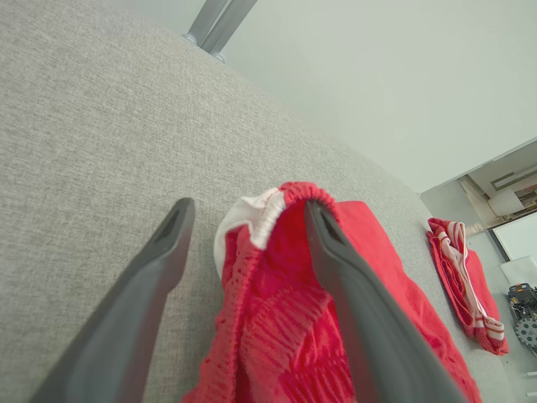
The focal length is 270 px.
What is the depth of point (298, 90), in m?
0.67
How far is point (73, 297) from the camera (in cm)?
10.5
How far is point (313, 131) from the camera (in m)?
0.36
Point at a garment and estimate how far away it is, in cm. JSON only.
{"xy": [457, 263], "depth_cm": 37.6}
